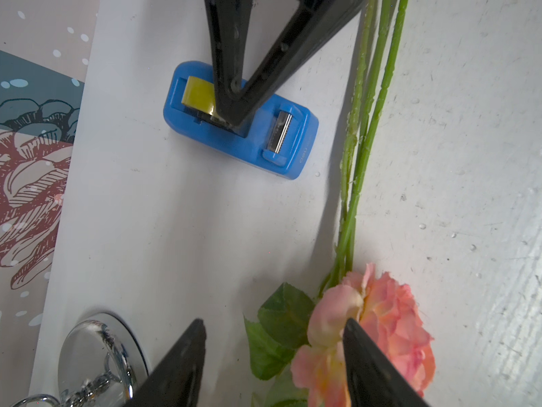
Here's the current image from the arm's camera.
In the image, to point at the blue tape dispenser at (271, 141), up or down for the end effector? up
What is the depth gap between the gripper fingertips and the blue tape dispenser at (271, 141), along the approach direction only? (in centimeters) Leave out the unit. 9.2
